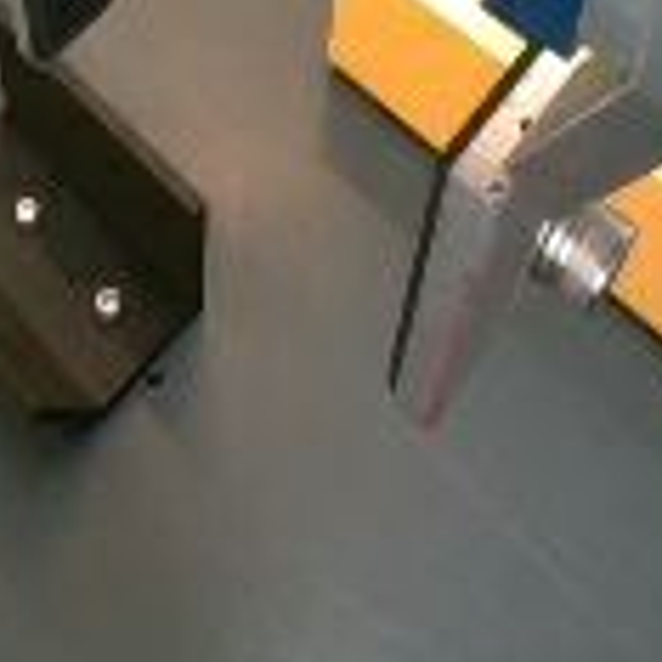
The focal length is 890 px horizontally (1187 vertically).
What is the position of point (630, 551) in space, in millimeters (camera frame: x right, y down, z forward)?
(105, 60, 336)

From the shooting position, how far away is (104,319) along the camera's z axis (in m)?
0.337

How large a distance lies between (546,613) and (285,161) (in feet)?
0.583

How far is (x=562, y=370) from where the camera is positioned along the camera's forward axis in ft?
1.201

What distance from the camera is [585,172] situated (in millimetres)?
102

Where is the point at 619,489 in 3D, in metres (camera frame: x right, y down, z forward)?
(0.105, 0.044, 0.347)

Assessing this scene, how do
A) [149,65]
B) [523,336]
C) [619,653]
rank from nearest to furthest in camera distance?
[619,653] → [523,336] → [149,65]

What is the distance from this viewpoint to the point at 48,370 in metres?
0.313

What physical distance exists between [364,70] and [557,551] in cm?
18.1

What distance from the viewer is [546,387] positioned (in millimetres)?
361

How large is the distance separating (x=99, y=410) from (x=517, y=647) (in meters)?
0.161

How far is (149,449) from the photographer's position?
0.326 meters

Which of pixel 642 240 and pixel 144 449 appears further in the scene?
pixel 642 240

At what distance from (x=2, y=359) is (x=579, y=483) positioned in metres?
0.213

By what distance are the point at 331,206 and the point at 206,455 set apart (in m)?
0.107

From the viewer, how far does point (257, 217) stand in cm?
38.0

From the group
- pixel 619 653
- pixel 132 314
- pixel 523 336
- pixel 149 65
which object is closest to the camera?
pixel 619 653

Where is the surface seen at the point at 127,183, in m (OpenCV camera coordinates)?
(-0.079, -0.043, 0.335)

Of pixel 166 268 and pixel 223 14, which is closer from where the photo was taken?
pixel 166 268

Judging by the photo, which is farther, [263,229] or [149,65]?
[149,65]

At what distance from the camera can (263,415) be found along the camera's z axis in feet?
1.113

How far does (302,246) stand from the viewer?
1.235ft

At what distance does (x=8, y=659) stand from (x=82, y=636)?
2.5 centimetres
